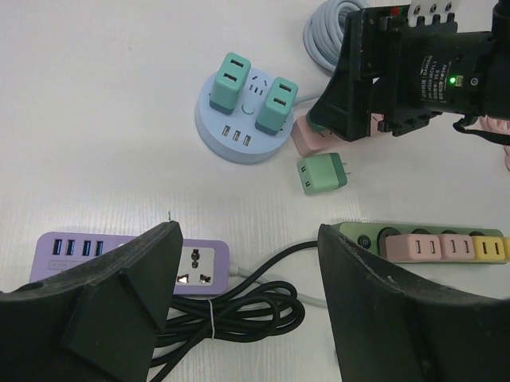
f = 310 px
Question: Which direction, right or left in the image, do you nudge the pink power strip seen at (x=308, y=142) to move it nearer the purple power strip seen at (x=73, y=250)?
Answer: Left

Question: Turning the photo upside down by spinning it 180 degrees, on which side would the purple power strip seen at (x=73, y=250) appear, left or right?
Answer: Right

